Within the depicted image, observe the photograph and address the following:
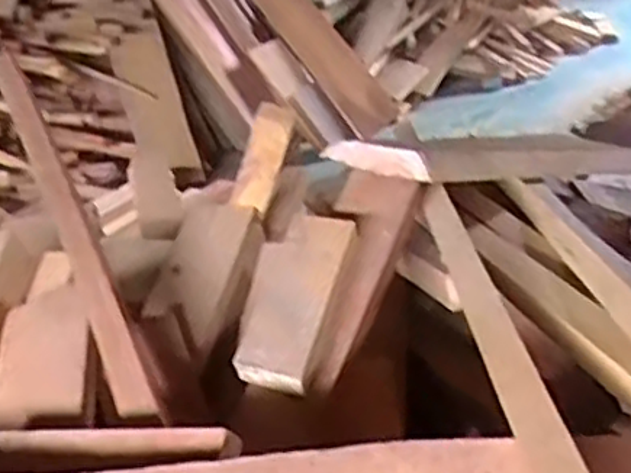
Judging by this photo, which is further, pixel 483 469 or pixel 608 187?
pixel 608 187

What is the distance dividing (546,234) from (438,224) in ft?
0.47

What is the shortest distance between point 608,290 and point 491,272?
203 mm

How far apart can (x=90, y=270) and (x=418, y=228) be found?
19.54 inches

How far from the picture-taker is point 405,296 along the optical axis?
1.39 metres

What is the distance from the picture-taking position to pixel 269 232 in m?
1.41

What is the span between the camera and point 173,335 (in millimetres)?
1176

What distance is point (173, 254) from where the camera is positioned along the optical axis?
134.4cm

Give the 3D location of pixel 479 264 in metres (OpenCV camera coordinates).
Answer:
(0.210, 0.036, 1.076)

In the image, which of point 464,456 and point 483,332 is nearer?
point 464,456

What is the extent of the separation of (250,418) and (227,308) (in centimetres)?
16.9

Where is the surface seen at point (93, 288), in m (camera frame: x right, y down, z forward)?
(-0.307, 0.071, 1.145)

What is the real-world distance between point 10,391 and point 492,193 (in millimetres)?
785

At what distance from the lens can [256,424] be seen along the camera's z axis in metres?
1.17

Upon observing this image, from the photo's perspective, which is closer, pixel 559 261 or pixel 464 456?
pixel 464 456

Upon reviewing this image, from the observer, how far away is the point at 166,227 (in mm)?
1648

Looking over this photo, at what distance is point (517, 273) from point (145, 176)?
946mm

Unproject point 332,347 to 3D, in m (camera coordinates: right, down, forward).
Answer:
(0.022, 0.138, 1.036)

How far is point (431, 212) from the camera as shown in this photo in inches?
48.02

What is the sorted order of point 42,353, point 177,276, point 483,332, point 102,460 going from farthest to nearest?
1. point 177,276
2. point 42,353
3. point 102,460
4. point 483,332

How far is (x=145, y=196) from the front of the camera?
5.545 ft

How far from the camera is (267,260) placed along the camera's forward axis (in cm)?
116.6

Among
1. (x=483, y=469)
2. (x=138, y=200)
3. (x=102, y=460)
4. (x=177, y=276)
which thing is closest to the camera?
(x=483, y=469)
